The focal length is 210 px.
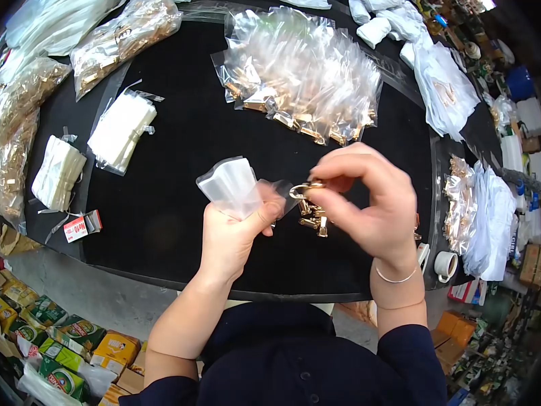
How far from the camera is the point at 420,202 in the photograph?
39.6 centimetres

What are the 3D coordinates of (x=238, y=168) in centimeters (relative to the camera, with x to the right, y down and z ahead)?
(-3.2, -3.4, 20.4)

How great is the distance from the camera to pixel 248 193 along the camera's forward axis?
222 mm

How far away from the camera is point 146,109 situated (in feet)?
0.718

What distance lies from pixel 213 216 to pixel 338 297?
10.04 inches

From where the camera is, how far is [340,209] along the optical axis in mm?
158

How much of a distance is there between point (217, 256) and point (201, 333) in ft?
0.425

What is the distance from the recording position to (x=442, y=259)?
1.252ft

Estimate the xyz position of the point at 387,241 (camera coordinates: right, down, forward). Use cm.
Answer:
(9.5, 3.0, 14.7)

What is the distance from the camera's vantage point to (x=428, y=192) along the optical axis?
395 millimetres

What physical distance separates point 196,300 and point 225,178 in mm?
144

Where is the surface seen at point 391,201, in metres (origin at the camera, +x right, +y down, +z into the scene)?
(0.087, -0.002, 0.131)

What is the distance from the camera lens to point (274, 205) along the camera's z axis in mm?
219

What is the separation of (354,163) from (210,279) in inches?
7.22

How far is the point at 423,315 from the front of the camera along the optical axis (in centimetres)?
21.8

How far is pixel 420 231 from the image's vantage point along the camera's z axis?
0.394 m

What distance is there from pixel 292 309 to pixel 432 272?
398mm
